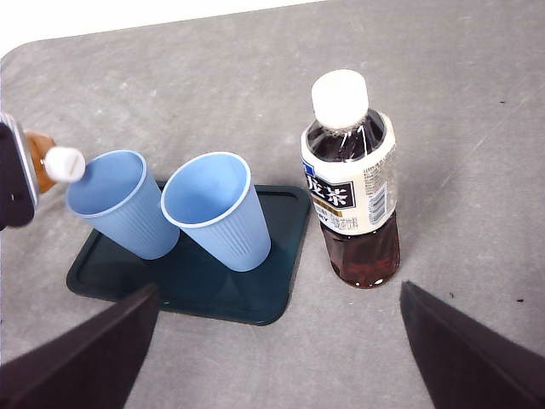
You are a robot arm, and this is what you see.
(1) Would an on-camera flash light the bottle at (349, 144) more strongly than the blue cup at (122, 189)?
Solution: yes
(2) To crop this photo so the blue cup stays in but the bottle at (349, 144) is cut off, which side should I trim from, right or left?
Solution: right
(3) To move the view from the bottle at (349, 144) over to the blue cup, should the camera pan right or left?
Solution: left
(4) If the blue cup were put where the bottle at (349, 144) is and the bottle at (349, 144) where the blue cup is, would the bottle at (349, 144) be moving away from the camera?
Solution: yes
